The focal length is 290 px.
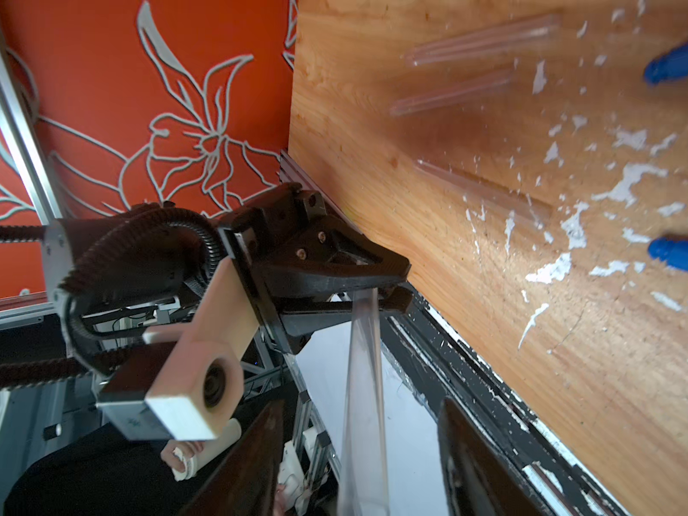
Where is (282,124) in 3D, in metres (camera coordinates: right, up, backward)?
(-0.139, 0.284, -0.663)

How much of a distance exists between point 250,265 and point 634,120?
0.250 meters

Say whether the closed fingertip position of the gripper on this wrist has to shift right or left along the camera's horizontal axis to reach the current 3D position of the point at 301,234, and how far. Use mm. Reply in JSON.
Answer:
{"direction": "left", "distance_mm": 33}

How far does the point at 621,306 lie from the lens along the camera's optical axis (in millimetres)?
187

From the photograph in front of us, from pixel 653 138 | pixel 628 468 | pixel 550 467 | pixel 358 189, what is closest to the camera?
pixel 653 138

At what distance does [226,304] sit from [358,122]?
0.340 meters

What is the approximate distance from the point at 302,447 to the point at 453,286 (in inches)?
31.09

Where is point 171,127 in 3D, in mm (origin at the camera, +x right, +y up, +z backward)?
(-327, 232, -569)

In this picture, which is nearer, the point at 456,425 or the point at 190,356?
the point at 456,425

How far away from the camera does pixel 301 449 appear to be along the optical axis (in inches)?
34.90

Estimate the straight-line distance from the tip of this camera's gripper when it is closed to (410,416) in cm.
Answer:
36.4

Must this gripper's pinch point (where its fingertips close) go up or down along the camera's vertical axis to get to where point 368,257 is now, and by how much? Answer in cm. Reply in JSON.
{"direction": "up", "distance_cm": 4.9}

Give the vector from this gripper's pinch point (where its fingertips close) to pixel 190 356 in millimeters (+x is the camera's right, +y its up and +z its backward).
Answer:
(-71, 10, -31)

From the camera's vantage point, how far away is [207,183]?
0.656 m

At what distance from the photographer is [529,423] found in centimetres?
25.9

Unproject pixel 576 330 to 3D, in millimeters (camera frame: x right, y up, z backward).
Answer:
(180, -52, -213)

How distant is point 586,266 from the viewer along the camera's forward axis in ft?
0.660

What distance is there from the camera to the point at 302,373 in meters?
0.801

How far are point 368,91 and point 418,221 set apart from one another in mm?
184

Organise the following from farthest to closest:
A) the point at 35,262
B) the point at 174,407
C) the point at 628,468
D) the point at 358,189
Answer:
1. the point at 35,262
2. the point at 358,189
3. the point at 628,468
4. the point at 174,407

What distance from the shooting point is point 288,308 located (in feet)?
0.590

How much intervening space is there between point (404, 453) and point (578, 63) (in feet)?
1.563

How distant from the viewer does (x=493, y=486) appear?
6.2 centimetres

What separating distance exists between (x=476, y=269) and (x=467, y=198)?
0.067 meters

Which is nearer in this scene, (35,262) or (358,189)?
(358,189)

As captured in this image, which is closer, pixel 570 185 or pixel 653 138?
pixel 653 138

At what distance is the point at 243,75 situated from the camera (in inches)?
22.69
